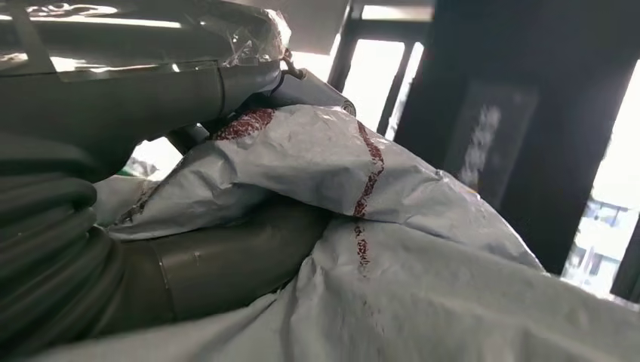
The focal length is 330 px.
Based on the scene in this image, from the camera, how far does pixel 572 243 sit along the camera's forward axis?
0.232 metres

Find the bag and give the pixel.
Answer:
(393, 249)
